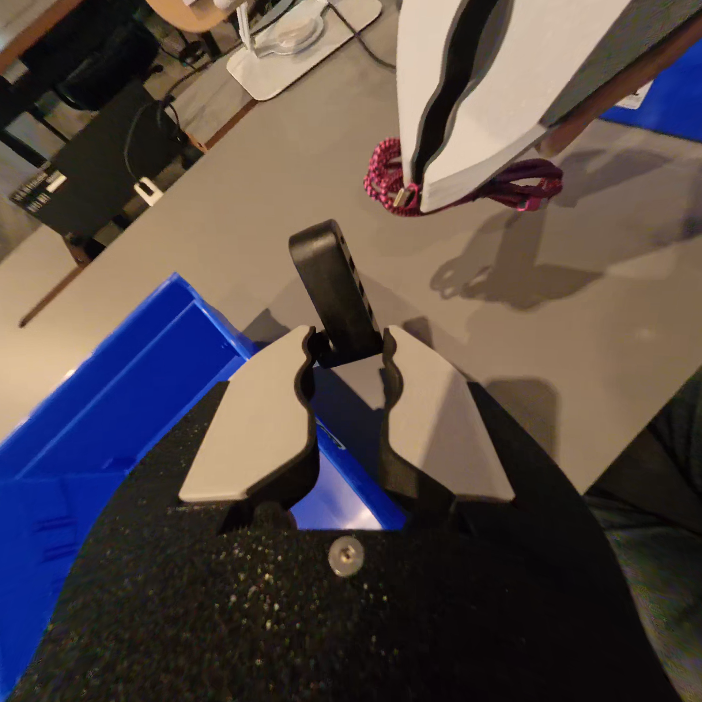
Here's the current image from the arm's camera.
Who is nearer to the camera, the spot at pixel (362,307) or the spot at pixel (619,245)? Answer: The spot at pixel (362,307)
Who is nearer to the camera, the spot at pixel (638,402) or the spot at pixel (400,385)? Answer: The spot at pixel (400,385)
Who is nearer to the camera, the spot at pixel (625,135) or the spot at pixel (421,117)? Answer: The spot at pixel (421,117)
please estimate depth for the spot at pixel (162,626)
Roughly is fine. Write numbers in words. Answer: Four centimetres
